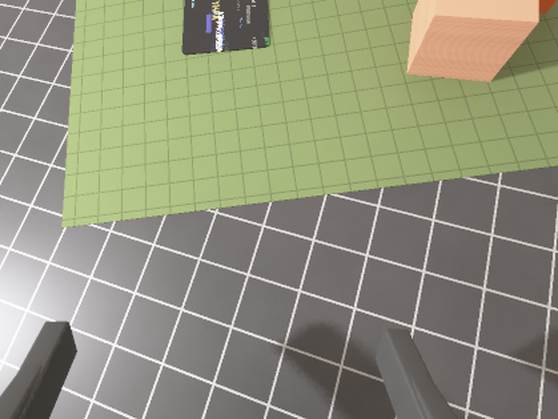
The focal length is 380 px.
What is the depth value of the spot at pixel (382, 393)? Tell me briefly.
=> Roughly 17.4 cm from the viewpoint.
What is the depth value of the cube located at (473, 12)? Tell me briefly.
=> Roughly 18.2 cm from the viewpoint.
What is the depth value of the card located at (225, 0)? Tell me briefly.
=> Roughly 24.0 cm from the viewpoint.
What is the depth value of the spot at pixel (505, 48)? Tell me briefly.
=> Roughly 19.6 cm from the viewpoint.
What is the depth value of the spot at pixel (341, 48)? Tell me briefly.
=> Roughly 22.8 cm from the viewpoint.
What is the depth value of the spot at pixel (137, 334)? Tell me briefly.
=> Roughly 18.1 cm from the viewpoint.
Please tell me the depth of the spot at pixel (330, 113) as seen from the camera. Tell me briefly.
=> 21.5 cm.
